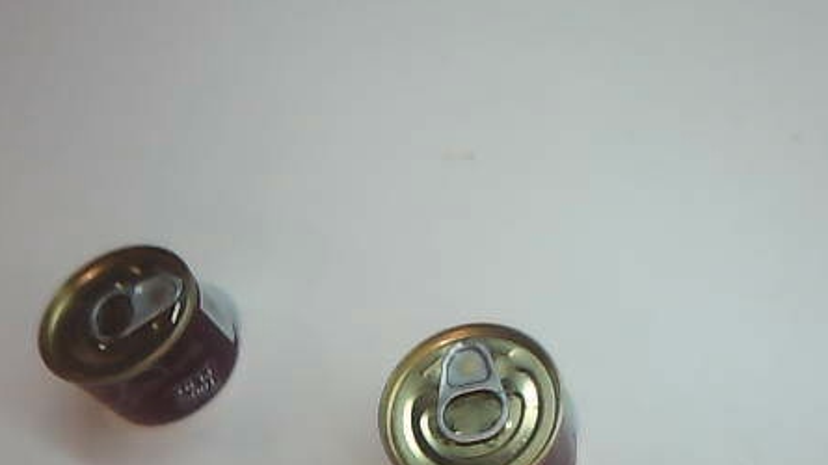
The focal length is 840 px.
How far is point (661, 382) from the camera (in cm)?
27.6
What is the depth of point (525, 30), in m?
0.380
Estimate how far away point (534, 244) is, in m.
0.316
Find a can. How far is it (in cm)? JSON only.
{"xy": [134, 332], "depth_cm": 28.3}
